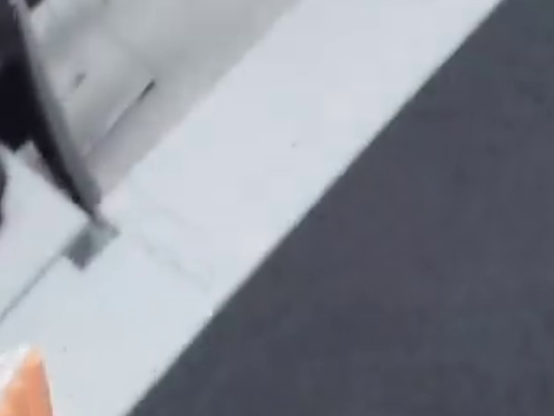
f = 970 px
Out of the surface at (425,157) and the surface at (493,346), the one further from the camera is the surface at (425,157).
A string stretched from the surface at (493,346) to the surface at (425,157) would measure 17.1 cm.
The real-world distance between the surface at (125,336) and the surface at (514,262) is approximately 26.9 cm.
